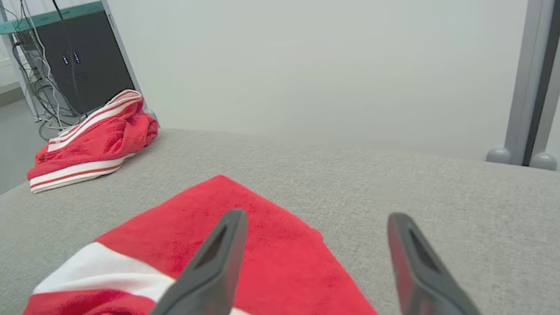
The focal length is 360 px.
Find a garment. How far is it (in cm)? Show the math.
Location: (90, 150)
Opposite edges: (31, 189), (145, 113)
Apparent size = sqrt((145 - 31)^2 + (189 - 113)^2) = 137 px
True size: about 17.7 cm
Depth = focal length * true size / apparent size = 360 * 17.7 / 137 = 46.5 cm
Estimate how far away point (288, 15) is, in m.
0.698
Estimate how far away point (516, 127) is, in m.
0.601
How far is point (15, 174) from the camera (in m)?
2.095
